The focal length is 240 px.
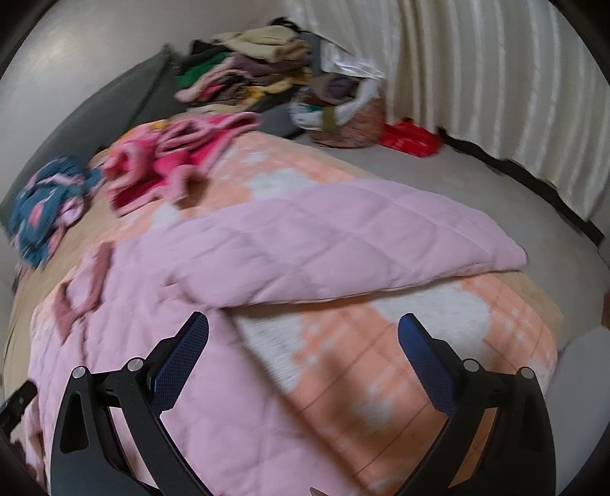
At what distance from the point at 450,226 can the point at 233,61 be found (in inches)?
61.25

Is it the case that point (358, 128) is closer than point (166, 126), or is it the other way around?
point (166, 126)

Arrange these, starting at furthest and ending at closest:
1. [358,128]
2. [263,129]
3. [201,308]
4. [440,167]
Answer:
[263,129] → [358,128] → [440,167] → [201,308]

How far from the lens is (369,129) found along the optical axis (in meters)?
1.153

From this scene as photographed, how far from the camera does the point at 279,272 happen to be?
18.1cm

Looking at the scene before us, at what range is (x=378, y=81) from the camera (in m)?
0.983

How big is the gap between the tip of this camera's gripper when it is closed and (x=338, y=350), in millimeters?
65

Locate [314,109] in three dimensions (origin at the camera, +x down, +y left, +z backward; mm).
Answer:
(-783, -59, -1132)

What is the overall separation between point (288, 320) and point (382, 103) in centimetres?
129.6

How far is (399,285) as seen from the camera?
0.594ft

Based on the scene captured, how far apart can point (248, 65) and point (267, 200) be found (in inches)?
55.29

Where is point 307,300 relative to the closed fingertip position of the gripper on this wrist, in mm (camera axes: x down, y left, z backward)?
(2, -2, -51)

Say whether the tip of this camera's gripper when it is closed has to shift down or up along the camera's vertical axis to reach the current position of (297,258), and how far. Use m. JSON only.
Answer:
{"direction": "up", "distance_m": 0.030}

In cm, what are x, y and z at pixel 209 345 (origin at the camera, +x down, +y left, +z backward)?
(7.5, 7.4, -16.4)

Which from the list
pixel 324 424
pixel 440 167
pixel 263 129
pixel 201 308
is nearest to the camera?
pixel 324 424

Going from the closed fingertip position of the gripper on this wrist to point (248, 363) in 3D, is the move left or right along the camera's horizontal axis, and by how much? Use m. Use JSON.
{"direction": "left", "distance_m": 0.042}

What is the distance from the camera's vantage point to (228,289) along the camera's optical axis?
180 millimetres

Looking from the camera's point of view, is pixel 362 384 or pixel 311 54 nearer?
pixel 362 384

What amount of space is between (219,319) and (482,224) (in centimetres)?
28.1

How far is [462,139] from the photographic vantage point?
3.134ft

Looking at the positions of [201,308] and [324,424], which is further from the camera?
[201,308]

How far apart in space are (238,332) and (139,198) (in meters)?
0.492

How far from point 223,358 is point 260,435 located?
0.210 feet

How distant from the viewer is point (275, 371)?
169mm

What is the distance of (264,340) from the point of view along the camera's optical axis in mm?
190

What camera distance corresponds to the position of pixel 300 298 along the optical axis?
0.179 meters

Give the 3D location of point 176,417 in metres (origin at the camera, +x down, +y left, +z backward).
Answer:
(0.131, 0.100, -0.128)
